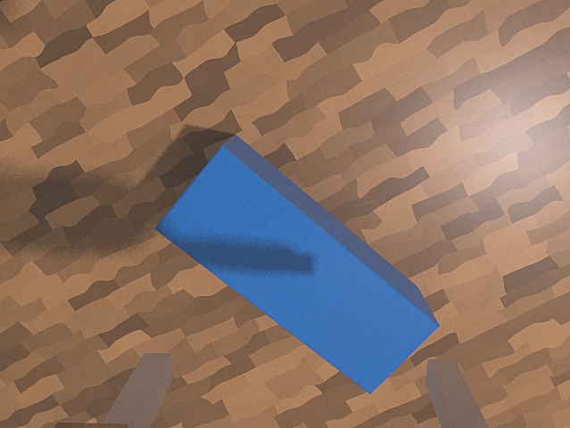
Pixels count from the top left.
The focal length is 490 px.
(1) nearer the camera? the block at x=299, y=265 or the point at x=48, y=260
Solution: the block at x=299, y=265
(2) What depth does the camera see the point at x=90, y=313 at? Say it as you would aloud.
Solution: thirty-three centimetres
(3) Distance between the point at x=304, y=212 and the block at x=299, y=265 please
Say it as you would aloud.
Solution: three centimetres
